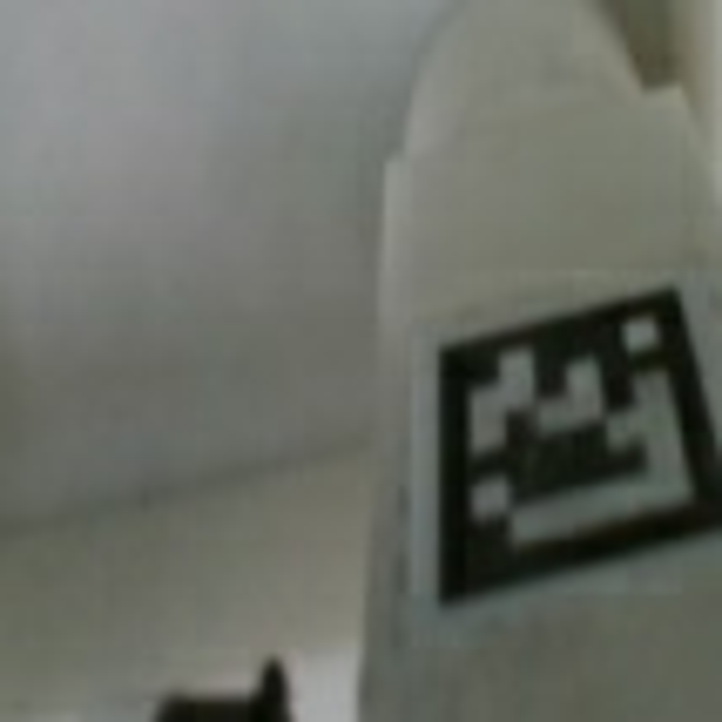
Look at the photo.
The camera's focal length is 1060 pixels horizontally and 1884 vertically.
From where this photo was taken, how far away is the spot at 705,178?
=> About 0.09 m.
Between the spot at 718,158 and the spot at 30,644, which is nearer the lens?
=> The spot at 718,158 is closest.
Please determine how far apart the spot at 3,556 and the spot at 671,104 are.
=> Around 0.09 m.
Which is nearer to us in this shot, the spot at 671,104 or the spot at 3,556?
=> Closer: the spot at 671,104
Measure the straight-line distance from the spot at 77,266 to the spot at 718,158.
=> Straight line: 0.08 m.
how far away is the spot at 77,266 from the camera in this shot
=> 0.14 m or so.
